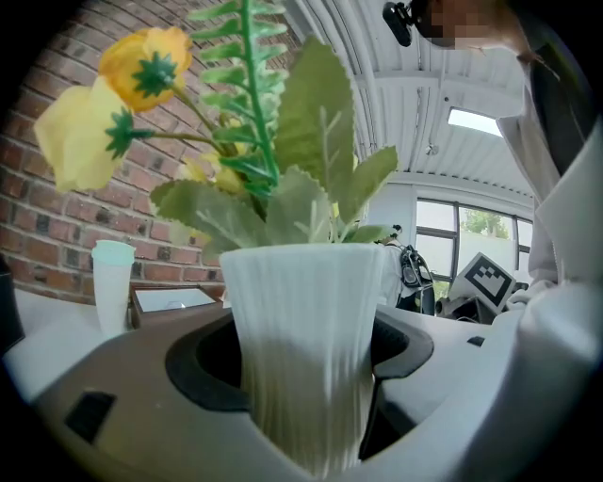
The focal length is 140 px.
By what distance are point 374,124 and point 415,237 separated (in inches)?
77.63

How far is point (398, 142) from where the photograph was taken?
5.519 feet

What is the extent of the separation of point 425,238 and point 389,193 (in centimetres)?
115.0

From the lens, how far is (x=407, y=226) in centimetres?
221.3

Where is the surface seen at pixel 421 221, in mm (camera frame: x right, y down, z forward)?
(2390, -356, 2352)

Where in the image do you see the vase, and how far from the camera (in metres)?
(301,293), 0.058 metres

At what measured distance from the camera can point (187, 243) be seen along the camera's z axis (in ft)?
1.275

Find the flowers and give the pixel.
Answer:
(142,95)

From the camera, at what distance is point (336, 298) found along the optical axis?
2.31 inches

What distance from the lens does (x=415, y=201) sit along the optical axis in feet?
7.281

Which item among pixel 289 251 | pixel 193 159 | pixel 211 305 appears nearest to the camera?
pixel 289 251

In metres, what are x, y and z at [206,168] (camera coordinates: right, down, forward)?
(-0.321, -0.241, 0.398)

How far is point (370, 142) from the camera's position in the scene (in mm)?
1593

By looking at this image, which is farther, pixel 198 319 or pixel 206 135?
pixel 206 135

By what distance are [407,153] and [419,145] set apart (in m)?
0.272

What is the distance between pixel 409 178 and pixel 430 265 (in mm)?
1727

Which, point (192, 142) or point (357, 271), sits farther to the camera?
point (192, 142)

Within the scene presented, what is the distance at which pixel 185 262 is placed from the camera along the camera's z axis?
1.267 ft

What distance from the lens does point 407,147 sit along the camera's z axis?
170.4 cm
